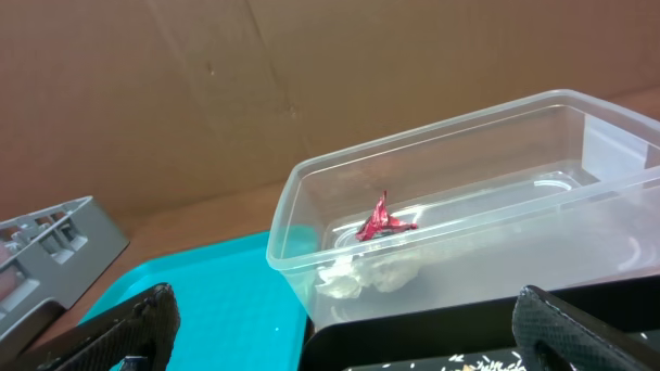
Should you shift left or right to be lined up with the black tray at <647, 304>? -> right
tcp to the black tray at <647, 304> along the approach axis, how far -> 11 centimeters
